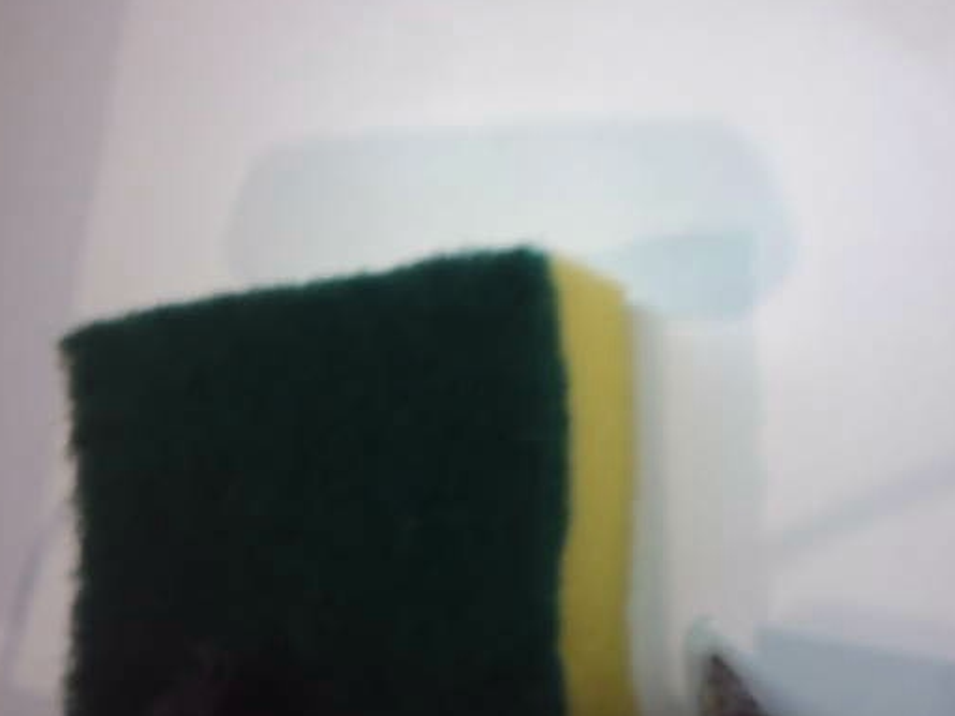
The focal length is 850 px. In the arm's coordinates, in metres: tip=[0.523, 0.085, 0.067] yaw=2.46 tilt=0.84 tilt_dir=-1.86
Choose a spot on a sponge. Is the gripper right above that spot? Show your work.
Sponge: pixel (352, 490)
Where the gripper would land: (474, 664)
Gap right in the image ~ -0.010 m
Gap up in the image ~ 0.019 m
Image right, in the arm's axes = (cos(yaw), sin(yaw)) = (cos(2.46), sin(2.46)) = (-0.777, 0.630)
Image up, in the arm's axes = (-sin(yaw), cos(yaw)) = (-0.630, -0.777)
Move = gap right * image right + gap up * image up = -0.010 * (-0.777, 0.630) + 0.019 * (-0.630, -0.777) = (-0.004, -0.021) m
Target = tip + move = (0.523, 0.085) + (-0.004, -0.021) = (0.519, 0.064) m
Distance to move = sqrt((-0.004)**2 + (-0.021)**2) = 0.021 m
Lined up (within 0.02 m)? 0.021 >= 0.02, so no
